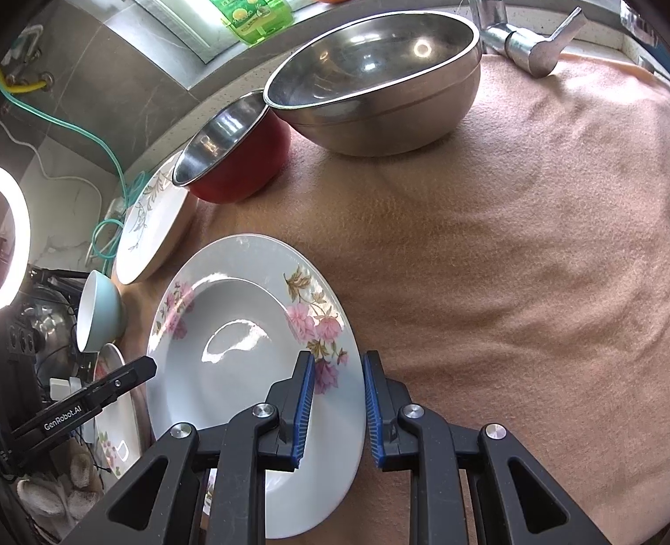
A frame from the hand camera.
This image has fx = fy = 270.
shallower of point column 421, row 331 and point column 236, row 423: point column 236, row 423
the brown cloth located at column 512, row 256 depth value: 12.4 centimetres
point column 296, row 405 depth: 8.1 centimetres
